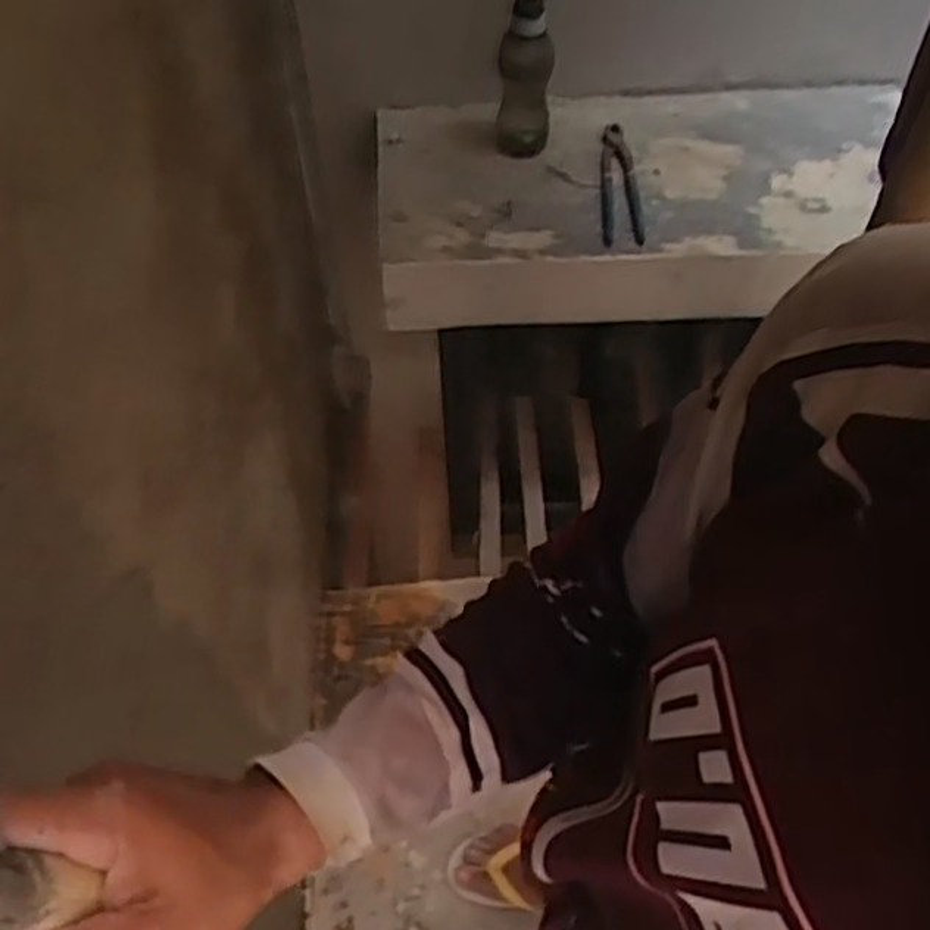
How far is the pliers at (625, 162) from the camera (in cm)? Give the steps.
Edges: (605, 127), (612, 246)
Real size across the view ≈ 16.5 cm
Size in the image = √((612 − 605)² + (246 − 127)²) = 119 px
Focal length ≈ 970 px
Depth = focal length × real size ÷ size in the image = 970 × 16.5 ÷ 119 = 134.5 cm
